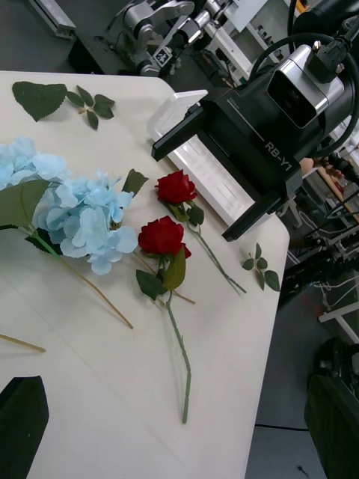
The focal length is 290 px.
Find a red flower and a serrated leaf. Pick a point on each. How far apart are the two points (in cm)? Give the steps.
Red flower: pixel (164, 235), depth ≈ 48.8 cm
Serrated leaf: pixel (37, 100), depth ≈ 50.5 cm
Offset in the image plane ≈ 32.4 cm
Depth offset = 50.5 - 48.8 = 1.7 cm
Distance = sqrt(offset in the image plane^2 + depth offset^2) = sqrt(32.4^2 + 1.7^2) = 32.4 cm
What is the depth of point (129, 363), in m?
0.382
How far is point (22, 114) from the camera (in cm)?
48.4
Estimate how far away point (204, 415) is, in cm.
41.6
